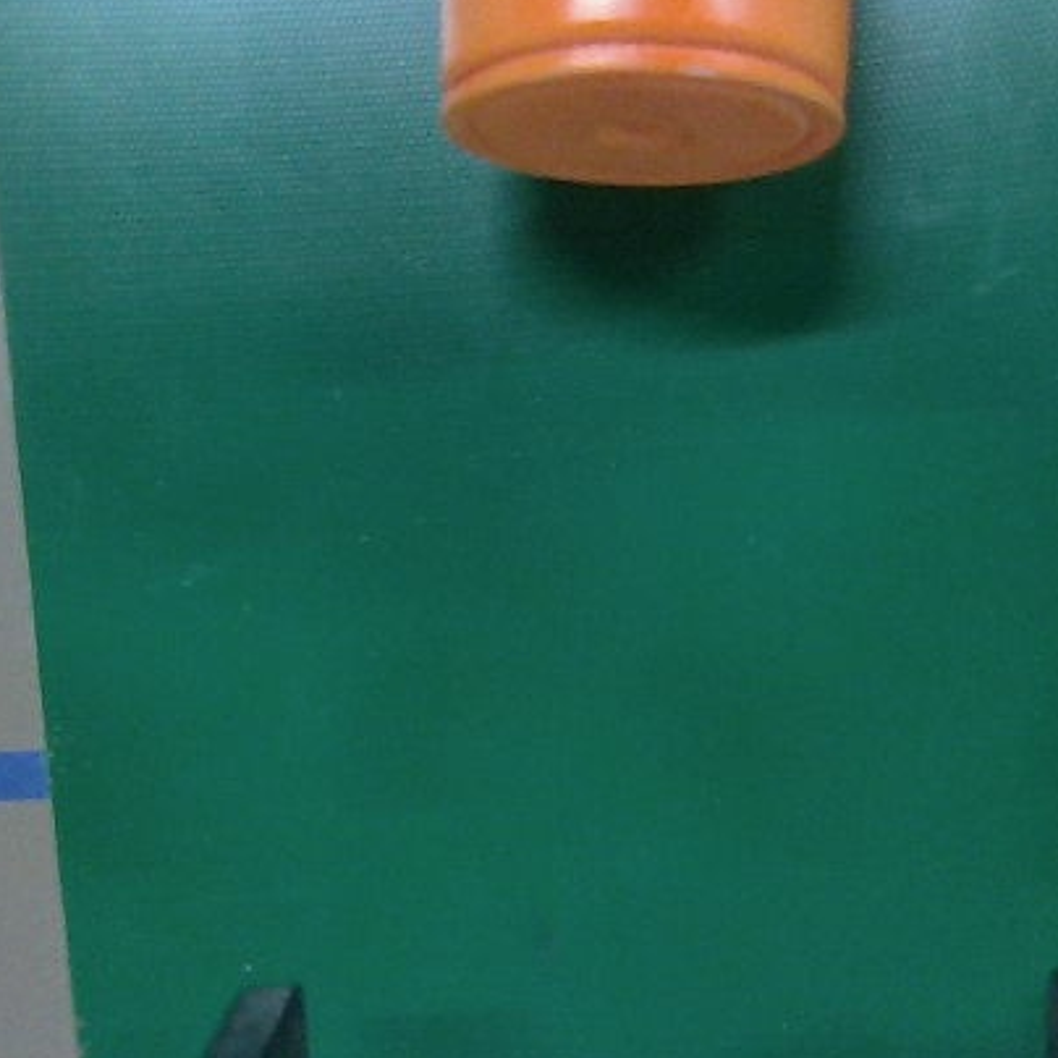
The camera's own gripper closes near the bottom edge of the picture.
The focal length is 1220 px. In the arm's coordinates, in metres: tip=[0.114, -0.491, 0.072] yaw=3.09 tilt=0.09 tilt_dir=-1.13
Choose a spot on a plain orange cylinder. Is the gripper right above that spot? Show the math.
Plain orange cylinder: pixel (606, 58)
Spot straight below the gripper: (667, 992)
Error right in the image ≈ -0.006 m
Error up in the image ≈ 0.109 m
Image right, in the arm's axes = (cos(yaw), sin(yaw)) = (cos(3.09), sin(3.09)) = (-0.999, 0.052)
Image up, in the arm's axes = (-sin(yaw), cos(yaw)) = (-0.052, -0.999)
Move = error right × image right + error up × image up = -0.006 × (-0.999, 0.052) + 0.109 × (-0.052, -0.999) = (0.000, -0.109) m
Goal = tip + move = (0.114, -0.491) + (0.000, -0.109) = (0.114, -0.600) m
Distance to move = √(0.000² + (-0.109)²) = 0.109 m
Lined up (within 0.02 m)? 0.109 ≥ 0.02, so no
